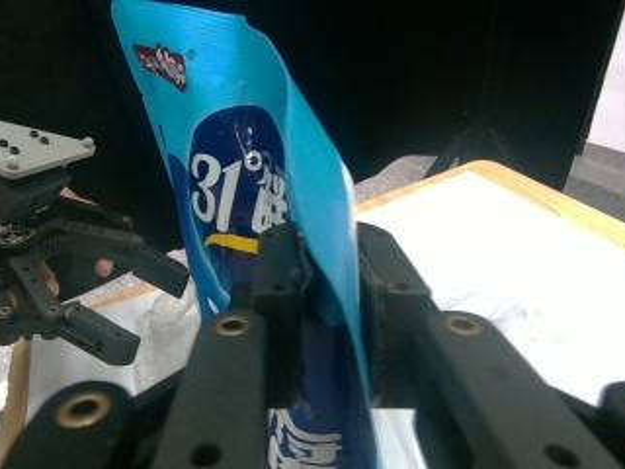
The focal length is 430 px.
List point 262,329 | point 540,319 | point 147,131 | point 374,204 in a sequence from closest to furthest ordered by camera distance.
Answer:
1. point 262,329
2. point 540,319
3. point 374,204
4. point 147,131

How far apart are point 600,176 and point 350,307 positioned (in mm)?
1810

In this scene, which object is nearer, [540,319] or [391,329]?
[391,329]

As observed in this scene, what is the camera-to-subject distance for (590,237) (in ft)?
1.32

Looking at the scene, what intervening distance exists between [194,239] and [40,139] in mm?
141

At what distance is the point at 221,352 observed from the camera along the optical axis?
0.07 m

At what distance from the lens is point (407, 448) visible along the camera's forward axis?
10.40 inches

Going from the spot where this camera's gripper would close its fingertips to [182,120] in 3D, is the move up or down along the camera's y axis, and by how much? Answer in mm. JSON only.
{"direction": "up", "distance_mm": 46}

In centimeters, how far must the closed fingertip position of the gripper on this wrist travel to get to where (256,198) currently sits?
3.0

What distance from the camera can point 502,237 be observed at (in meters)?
0.42

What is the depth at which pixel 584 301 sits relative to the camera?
1.130 feet

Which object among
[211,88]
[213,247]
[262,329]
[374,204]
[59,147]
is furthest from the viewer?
[374,204]

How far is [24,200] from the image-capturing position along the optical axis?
0.715ft

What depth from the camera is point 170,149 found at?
14.6 centimetres

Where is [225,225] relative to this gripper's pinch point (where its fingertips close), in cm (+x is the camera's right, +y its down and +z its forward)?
(-3.1, -1.1, 2.6)

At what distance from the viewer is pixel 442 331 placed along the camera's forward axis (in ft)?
0.23

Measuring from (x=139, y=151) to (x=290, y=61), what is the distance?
1.483 ft

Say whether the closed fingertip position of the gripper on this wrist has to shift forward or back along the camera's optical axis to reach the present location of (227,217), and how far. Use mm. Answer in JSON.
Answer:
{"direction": "forward", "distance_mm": 25}

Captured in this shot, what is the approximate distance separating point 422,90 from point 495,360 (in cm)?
143.3

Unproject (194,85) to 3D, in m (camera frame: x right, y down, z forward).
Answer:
(-0.036, -0.046, 0.127)

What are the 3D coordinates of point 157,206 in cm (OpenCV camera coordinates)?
(-43.0, -7.8, 114.5)

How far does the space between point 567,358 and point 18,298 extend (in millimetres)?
352

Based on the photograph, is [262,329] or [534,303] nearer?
[262,329]

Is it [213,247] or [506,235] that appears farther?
[506,235]

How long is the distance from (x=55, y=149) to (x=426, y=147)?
4.647ft

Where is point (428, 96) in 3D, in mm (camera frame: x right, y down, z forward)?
(375, -447, 1401)

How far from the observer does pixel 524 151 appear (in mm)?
1324
